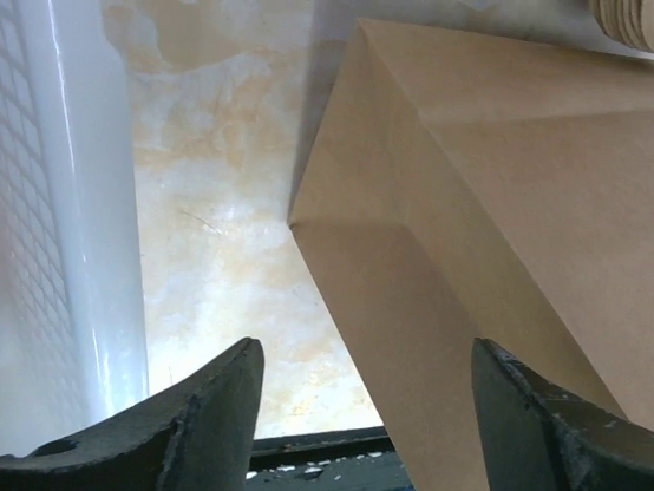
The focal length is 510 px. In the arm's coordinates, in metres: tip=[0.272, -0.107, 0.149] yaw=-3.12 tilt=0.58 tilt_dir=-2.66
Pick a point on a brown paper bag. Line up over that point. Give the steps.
Brown paper bag: at (557, 205)
Where the gripper would land: (221, 180)
Gap right in the image ≈ 0.089 m
Gap up in the image ≈ 0.017 m (measured in the arm's xy plane; from this camera angle, the point appears below the landing spot)
Image right, in the arm's axes = (cos(yaw), sin(yaw)) = (cos(-3.12), sin(-3.12)) = (-1.000, -0.022)
Image up, in the arm's axes = (-sin(yaw), cos(yaw)) = (0.022, -1.000)
Move = gap right × image right + gap up × image up = 0.089 × (-1.000, -0.022) + 0.017 × (0.022, -1.000) = (-0.089, -0.019) m
Target = tip + move = (0.272, -0.107) + (-0.089, -0.019) = (0.183, -0.126) m
Length of the move = √((-0.089)² + (-0.019)²) = 0.091 m
Lined up before the move (within 0.02 m)? 0.091 ≥ 0.02, so no
